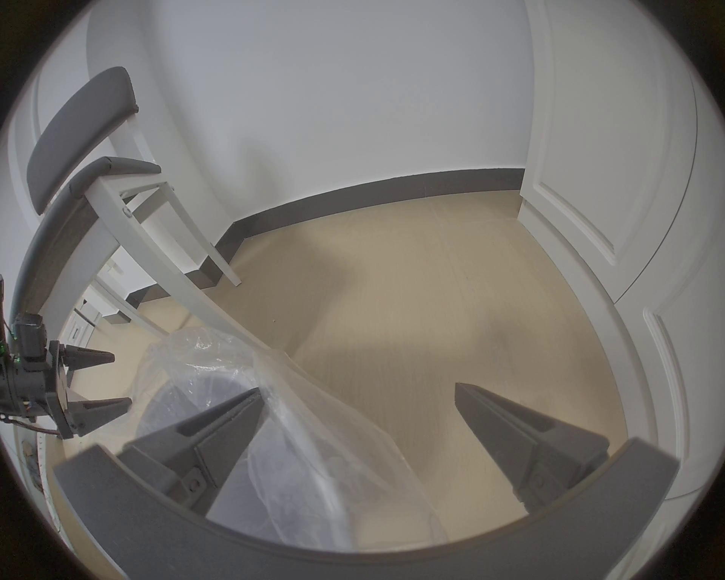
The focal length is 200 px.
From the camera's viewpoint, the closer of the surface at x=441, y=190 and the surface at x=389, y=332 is the surface at x=389, y=332.
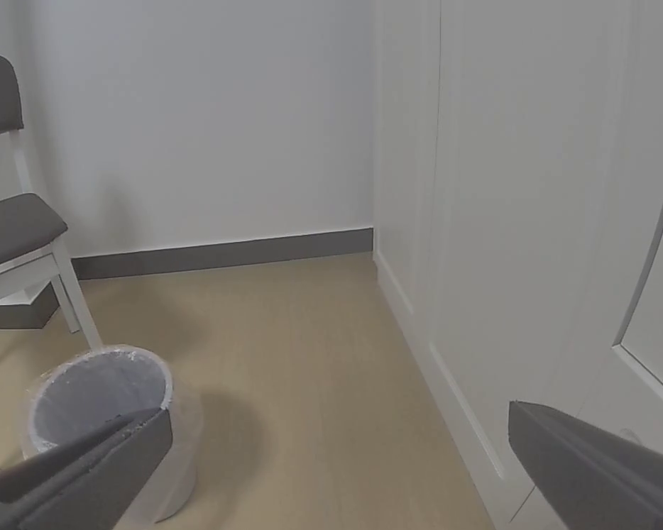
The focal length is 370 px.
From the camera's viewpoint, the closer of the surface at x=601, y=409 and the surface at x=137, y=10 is the surface at x=601, y=409.
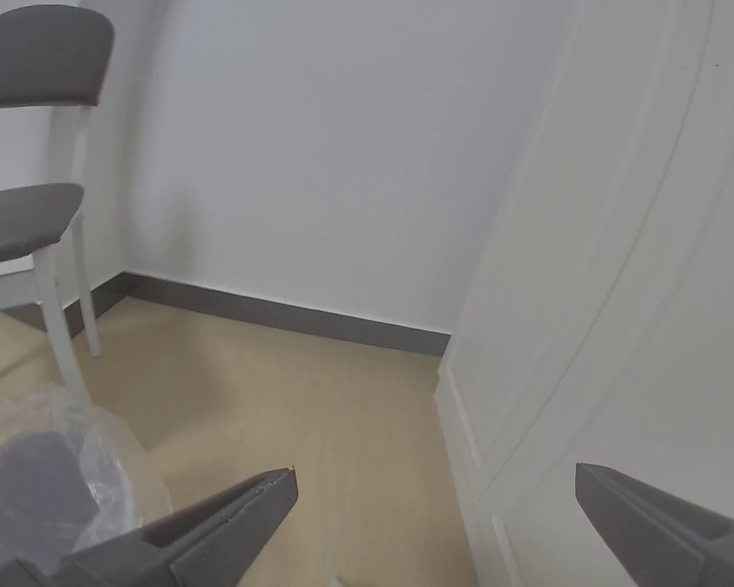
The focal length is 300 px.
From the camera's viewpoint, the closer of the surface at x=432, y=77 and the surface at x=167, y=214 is the surface at x=432, y=77.
